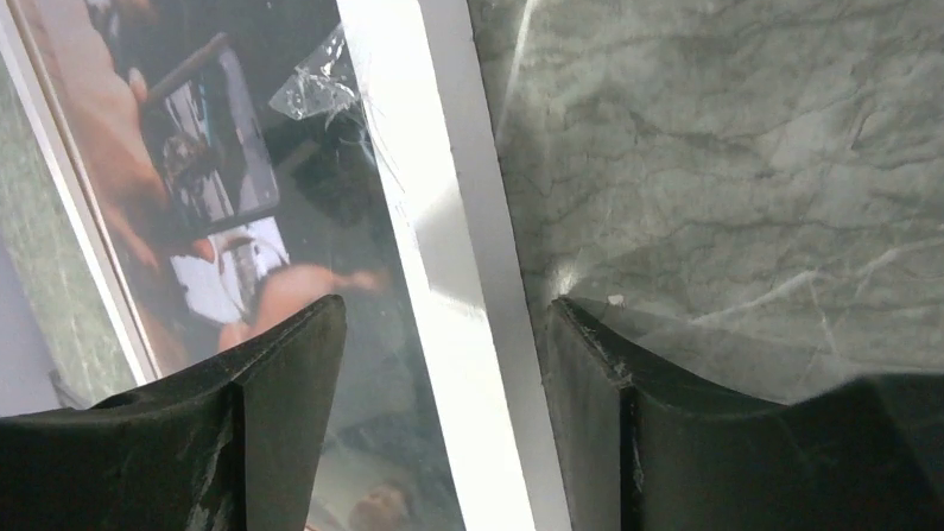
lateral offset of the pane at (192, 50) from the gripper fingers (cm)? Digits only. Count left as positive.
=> +10.7
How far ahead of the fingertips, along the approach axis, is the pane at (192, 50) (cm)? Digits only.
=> 11.3
